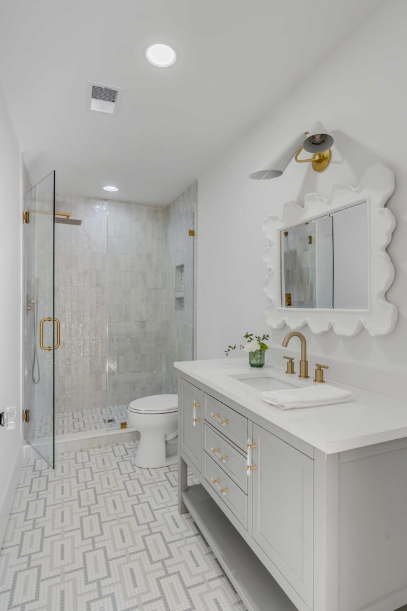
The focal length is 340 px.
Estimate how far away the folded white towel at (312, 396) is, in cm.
119.9
